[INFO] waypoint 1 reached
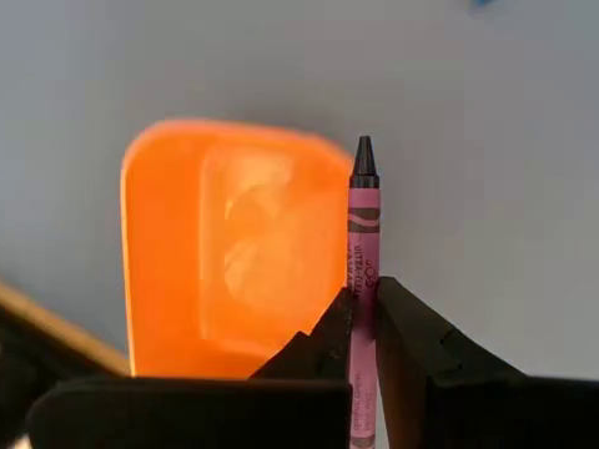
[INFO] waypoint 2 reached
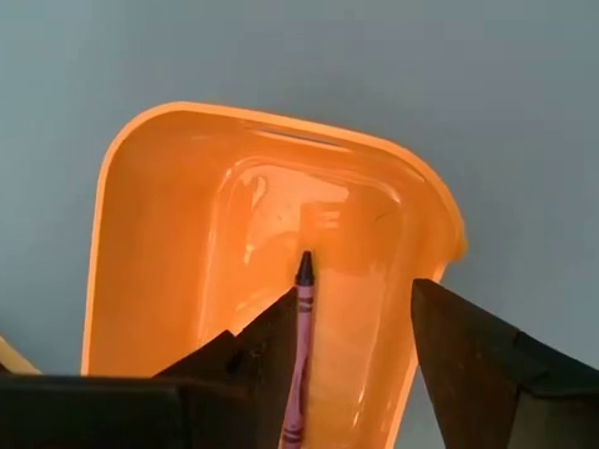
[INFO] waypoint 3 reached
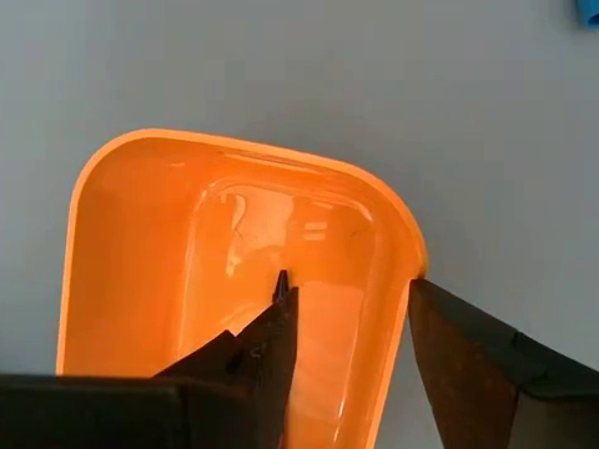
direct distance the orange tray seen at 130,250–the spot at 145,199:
1.9 cm
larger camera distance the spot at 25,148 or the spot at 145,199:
the spot at 25,148
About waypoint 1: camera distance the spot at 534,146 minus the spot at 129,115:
-3.3 cm
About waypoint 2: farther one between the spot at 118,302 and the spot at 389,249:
the spot at 389,249
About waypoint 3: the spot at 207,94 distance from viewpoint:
17.1 cm
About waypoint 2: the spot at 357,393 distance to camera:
16.7 cm
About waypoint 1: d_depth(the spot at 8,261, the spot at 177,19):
7.1 cm
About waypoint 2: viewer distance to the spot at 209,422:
4.1 cm
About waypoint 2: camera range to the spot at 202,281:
17.5 cm
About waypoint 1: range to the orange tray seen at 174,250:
21.2 cm
